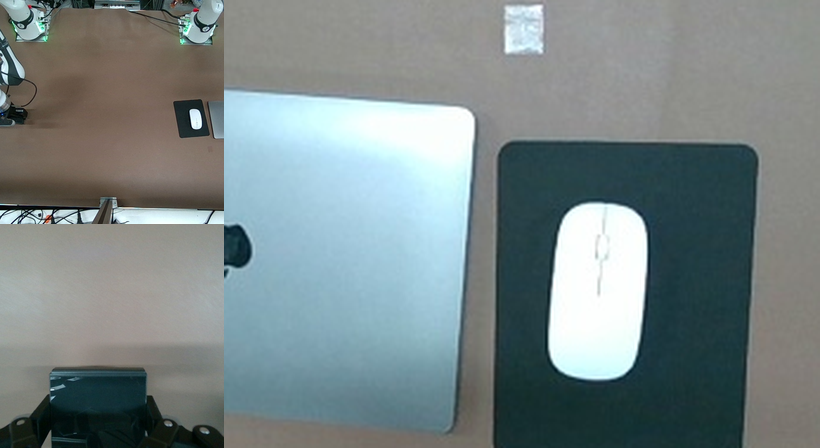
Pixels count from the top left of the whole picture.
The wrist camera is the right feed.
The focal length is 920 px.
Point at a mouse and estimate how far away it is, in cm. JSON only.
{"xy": [596, 295], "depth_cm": 59.2}
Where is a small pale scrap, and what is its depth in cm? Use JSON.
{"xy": [525, 30], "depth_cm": 57.5}
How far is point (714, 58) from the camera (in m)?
0.568
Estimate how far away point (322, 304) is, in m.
0.599
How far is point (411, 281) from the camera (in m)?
0.591
